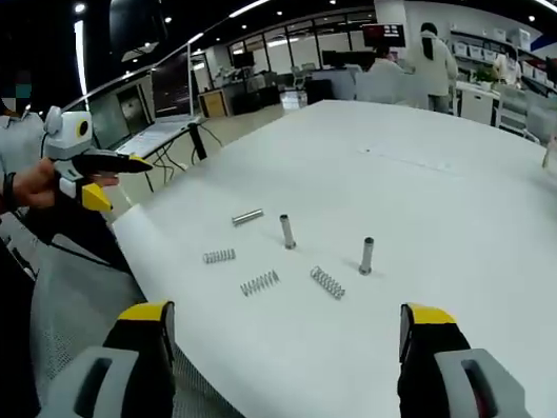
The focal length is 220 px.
Q: Is the camera closer to pixel <241, 51> than to pixel <376, 263>? Return a boolean.
A: false
Q: Is the camera closer to pixel <185, 306> than to pixel <227, 148>? Return a boolean.
A: true
Q: Is the camera closer to pixel <238, 297> than to pixel <202, 111>? Return a boolean.
A: true
Q: Pixel <285, 263> is less than 10 centimetres from camera, true? Return a boolean.
A: false
Q: Find the distance between pixel <202, 111> and pixel <285, 263>. (Unit: centimetres) Round it.
A: 590 centimetres
